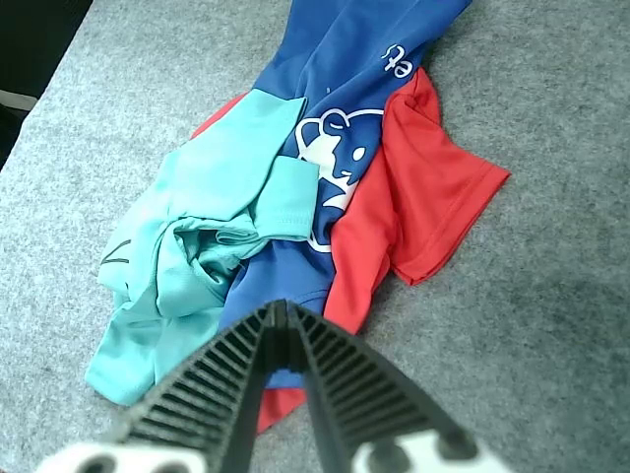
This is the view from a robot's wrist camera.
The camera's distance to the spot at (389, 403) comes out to 9.0 cm.
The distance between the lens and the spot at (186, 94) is 40.7 cm.
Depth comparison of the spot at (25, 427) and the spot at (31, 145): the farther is the spot at (31, 145).
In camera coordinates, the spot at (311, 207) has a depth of 28.8 cm.
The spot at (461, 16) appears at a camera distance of 35.5 cm.
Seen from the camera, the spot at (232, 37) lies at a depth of 41.4 cm.
